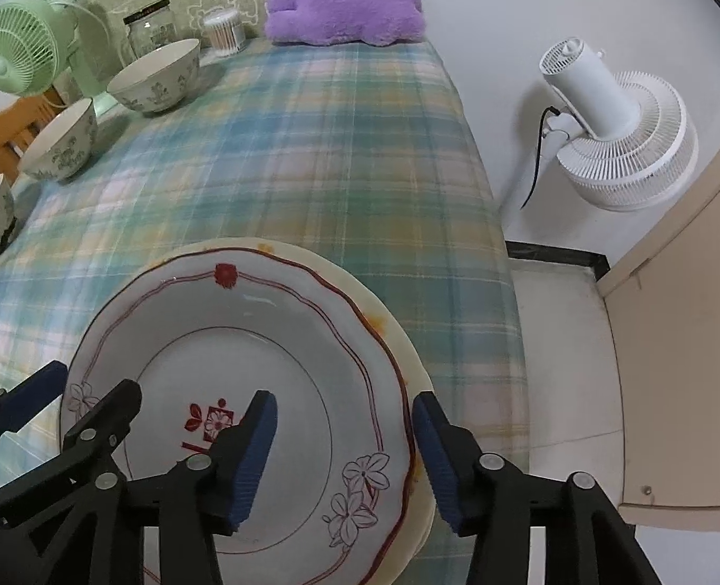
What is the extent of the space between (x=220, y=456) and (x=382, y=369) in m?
0.060

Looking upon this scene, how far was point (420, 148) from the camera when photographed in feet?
0.822

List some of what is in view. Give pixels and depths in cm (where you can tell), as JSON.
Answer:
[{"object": "cream plate", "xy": [399, 346], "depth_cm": 11.4}, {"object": "white fan", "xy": [625, 140]}]

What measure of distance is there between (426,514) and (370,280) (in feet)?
0.442

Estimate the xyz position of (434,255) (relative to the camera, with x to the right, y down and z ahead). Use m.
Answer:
(0.048, -0.024, 0.203)

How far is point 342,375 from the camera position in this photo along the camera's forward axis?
115mm

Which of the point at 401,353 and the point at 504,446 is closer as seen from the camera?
the point at 401,353

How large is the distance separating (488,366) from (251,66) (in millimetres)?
441

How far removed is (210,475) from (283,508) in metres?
0.058

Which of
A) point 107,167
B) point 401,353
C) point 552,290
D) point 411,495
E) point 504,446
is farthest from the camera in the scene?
point 552,290

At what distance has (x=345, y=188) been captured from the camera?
22.8cm

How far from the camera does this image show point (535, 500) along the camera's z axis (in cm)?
5.9

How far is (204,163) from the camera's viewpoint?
24.9 cm

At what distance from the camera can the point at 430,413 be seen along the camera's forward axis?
0.295ft

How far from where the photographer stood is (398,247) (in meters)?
0.205

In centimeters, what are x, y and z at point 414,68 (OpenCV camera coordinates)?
(6.8, -27.3, 32.3)

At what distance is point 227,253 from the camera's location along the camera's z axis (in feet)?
0.470

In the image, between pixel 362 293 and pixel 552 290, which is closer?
pixel 362 293
